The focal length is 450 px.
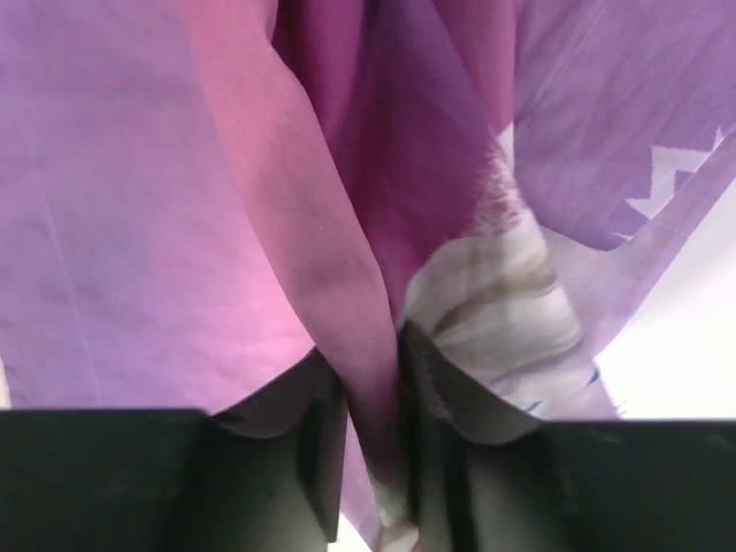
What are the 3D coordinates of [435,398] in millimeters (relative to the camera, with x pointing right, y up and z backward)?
(12, -23, -85)

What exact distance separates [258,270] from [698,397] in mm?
173

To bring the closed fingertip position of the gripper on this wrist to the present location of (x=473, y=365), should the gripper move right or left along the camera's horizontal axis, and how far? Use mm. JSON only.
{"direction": "right", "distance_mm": 34}

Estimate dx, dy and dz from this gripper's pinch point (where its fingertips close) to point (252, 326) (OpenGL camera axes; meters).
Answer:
(-0.052, -0.001, -0.038)

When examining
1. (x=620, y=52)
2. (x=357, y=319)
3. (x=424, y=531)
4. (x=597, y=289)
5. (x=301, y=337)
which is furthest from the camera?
(x=301, y=337)

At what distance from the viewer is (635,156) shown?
144 mm

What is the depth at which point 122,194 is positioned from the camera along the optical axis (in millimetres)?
178

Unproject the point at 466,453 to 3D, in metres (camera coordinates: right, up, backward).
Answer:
(0.009, -0.018, -0.046)

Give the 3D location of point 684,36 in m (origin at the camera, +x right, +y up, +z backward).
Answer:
(0.092, 0.071, -0.131)

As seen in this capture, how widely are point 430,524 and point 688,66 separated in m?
0.148

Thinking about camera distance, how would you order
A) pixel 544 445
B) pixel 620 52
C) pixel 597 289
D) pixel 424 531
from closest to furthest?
1. pixel 544 445
2. pixel 424 531
3. pixel 620 52
4. pixel 597 289

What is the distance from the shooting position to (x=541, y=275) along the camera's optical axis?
154 mm

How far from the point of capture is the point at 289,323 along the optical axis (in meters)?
0.183

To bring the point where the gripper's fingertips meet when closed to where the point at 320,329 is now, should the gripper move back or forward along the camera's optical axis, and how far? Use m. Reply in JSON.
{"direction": "back", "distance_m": 0.038}

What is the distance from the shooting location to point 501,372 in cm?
16.2

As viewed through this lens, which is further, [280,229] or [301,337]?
[301,337]

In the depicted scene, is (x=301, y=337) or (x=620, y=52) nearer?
(x=620, y=52)

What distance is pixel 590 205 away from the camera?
14.9 cm

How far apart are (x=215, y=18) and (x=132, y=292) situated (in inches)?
4.84

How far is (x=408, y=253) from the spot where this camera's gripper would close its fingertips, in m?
0.029

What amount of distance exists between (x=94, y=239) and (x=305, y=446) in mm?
167

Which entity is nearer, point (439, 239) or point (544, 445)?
point (544, 445)

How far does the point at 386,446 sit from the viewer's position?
0.367ft

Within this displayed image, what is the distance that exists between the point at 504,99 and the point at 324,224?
7.1 cm

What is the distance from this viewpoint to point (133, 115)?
6.59 inches

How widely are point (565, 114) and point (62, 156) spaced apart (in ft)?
0.619

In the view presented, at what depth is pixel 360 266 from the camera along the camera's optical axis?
0.381ft
